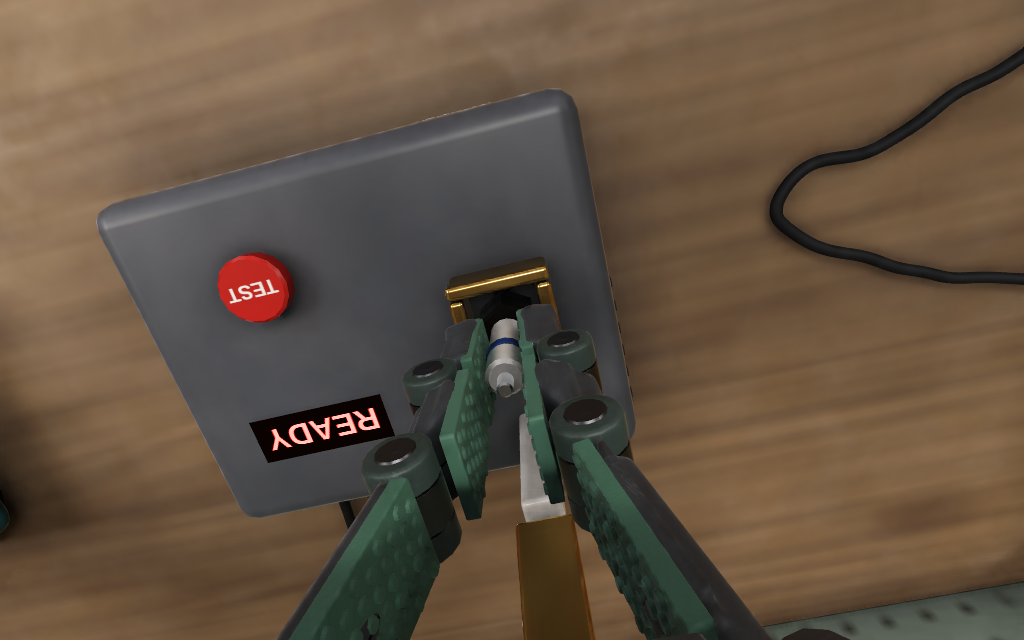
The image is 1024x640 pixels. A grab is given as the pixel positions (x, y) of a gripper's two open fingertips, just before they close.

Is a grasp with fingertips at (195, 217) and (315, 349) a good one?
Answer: Yes

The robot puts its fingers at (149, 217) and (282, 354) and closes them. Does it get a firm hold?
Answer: No

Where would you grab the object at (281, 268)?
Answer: [[219, 230], [299, 334]]

